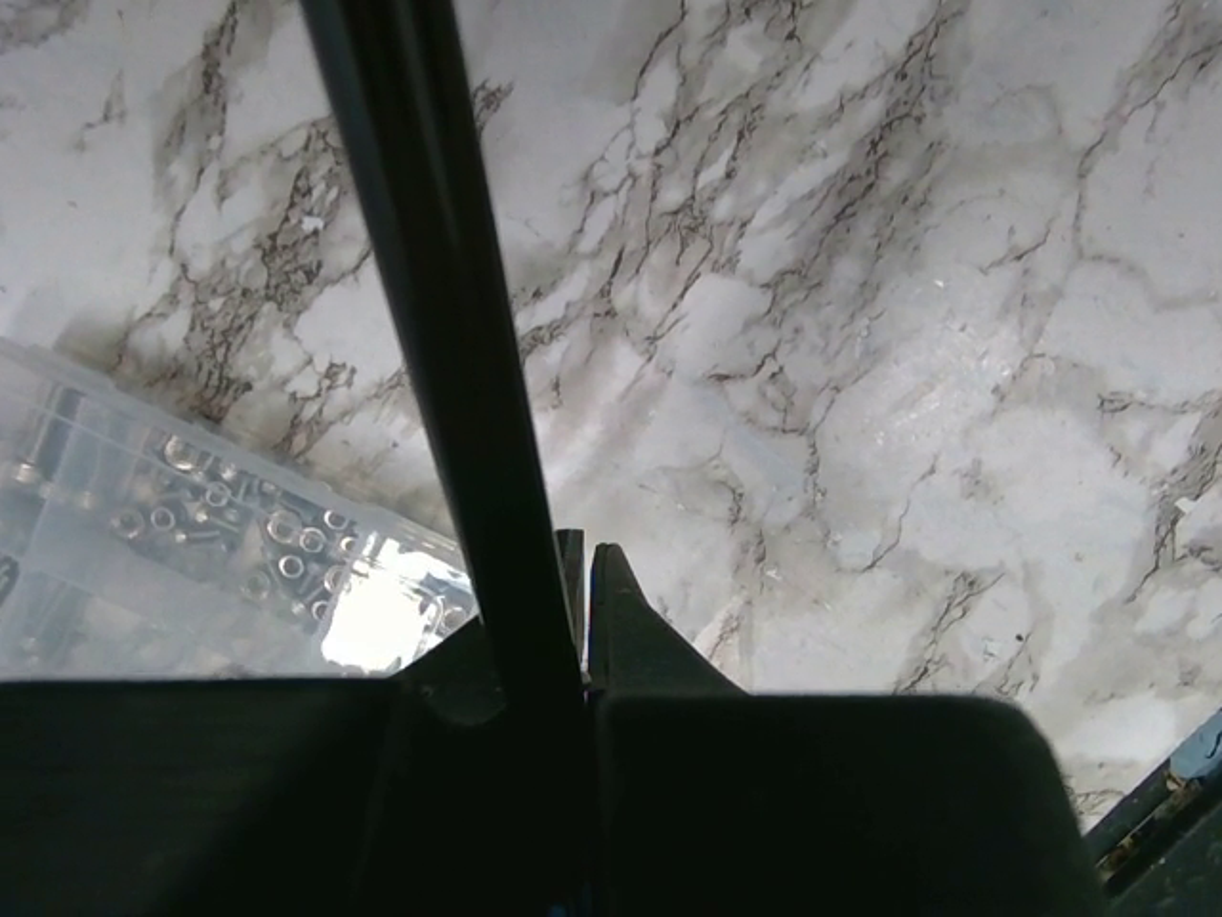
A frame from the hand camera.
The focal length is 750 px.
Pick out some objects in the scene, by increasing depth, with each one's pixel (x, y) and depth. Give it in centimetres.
1. metal screw: [41, 461]; 28.4 cm
2. metal screw: [128, 524]; 29.2 cm
3. metal screw: [283, 526]; 29.3 cm
4. metal screw: [312, 539]; 29.4 cm
5. clear plastic organizer box: [138, 541]; 29.4 cm
6. metal screw: [291, 566]; 29.5 cm

